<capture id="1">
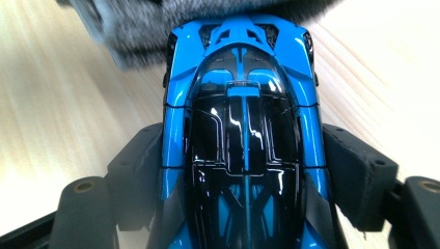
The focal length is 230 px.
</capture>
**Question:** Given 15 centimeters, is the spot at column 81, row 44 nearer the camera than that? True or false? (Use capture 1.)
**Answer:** False.

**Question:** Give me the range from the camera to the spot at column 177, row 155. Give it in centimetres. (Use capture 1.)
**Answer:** 7.6 centimeters.

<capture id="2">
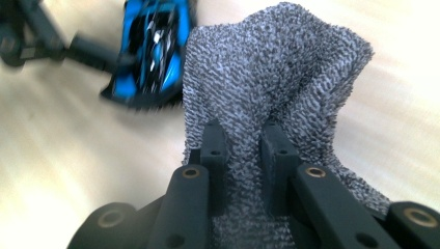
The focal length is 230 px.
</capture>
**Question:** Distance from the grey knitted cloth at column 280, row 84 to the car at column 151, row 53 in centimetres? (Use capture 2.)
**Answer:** 12.1 centimeters.

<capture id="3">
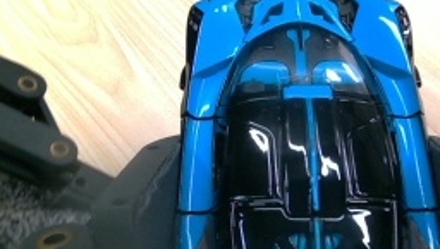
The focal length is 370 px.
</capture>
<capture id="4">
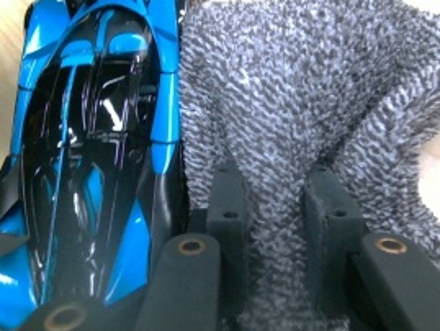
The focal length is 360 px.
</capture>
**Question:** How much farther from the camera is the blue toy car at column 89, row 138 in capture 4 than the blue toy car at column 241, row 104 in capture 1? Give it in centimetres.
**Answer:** 3.0 centimeters.

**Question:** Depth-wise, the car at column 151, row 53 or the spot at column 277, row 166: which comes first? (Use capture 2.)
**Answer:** The spot at column 277, row 166.

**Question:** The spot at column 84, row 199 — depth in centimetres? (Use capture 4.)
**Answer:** 10.5 centimeters.

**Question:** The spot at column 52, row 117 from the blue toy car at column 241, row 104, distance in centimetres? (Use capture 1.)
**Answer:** 17.0 centimeters.

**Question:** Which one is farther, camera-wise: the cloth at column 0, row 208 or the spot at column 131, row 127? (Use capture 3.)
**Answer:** The spot at column 131, row 127.

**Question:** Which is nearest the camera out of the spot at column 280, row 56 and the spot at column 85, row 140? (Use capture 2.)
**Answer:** The spot at column 280, row 56.

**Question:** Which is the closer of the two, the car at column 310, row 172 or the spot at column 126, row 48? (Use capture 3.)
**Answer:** The car at column 310, row 172.

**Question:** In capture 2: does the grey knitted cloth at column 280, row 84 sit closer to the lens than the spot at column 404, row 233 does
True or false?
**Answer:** False.

